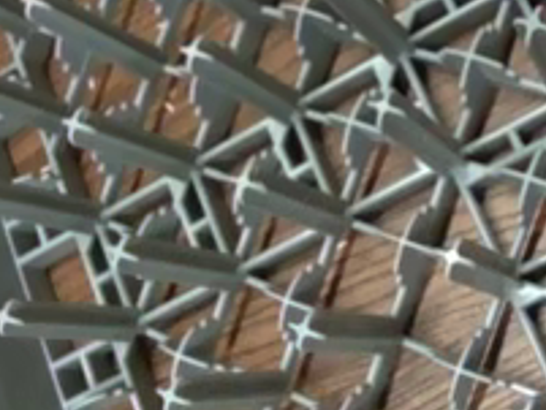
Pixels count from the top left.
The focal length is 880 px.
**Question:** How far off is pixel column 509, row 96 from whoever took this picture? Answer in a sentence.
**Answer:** I'd estimate 34.2 cm.

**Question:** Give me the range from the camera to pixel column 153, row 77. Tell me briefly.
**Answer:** Maybe 41.3 cm.

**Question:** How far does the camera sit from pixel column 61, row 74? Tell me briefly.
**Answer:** Close to 45.0 cm.

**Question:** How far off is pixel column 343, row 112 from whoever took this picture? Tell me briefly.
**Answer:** Around 37.5 cm.

